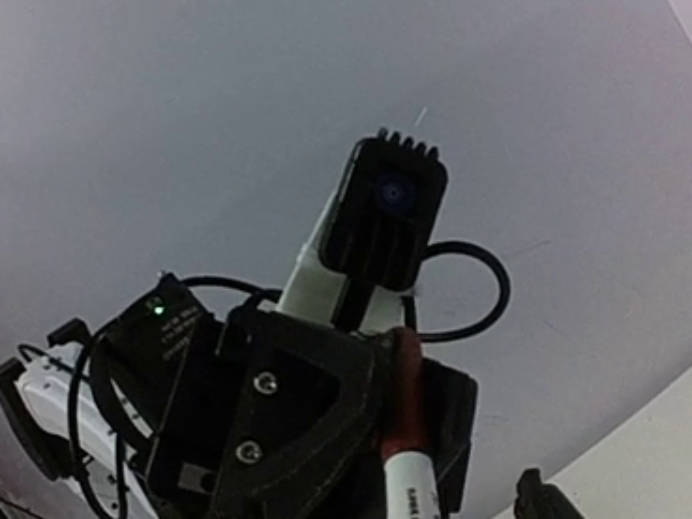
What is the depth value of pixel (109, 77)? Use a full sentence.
Relative to the camera, pixel (109, 77) sits at a depth of 66.1 cm.
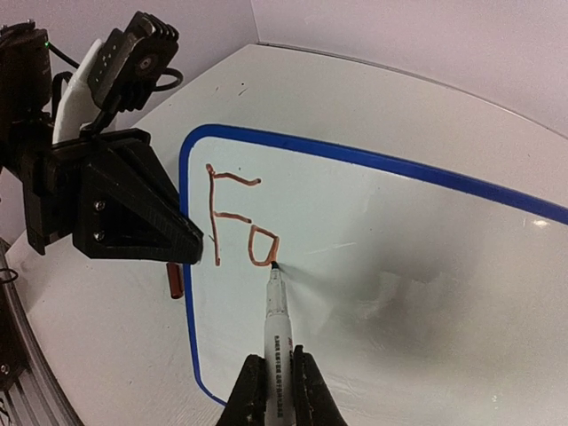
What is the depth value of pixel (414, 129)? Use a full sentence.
Relative to the camera, pixel (414, 129) sits at a depth of 40.0 cm.
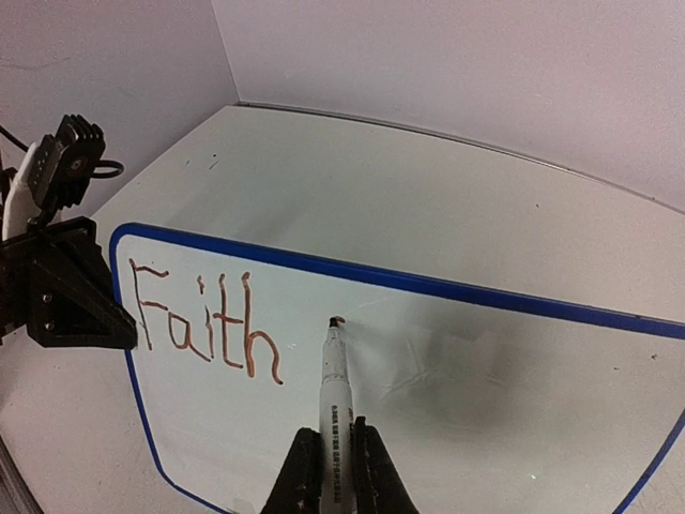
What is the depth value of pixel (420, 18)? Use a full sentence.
Relative to the camera, pixel (420, 18) sits at a depth of 45.7 cm.
